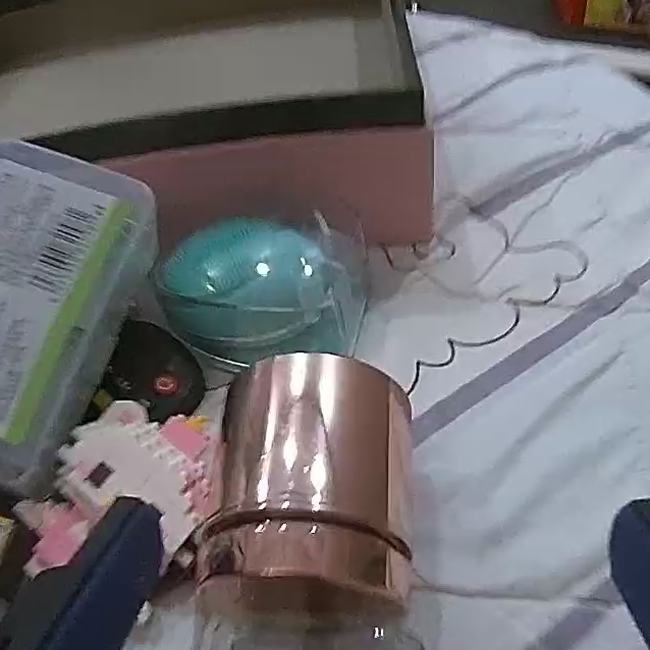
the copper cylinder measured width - 1.5 inches.
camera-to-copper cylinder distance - 4.5 inches.
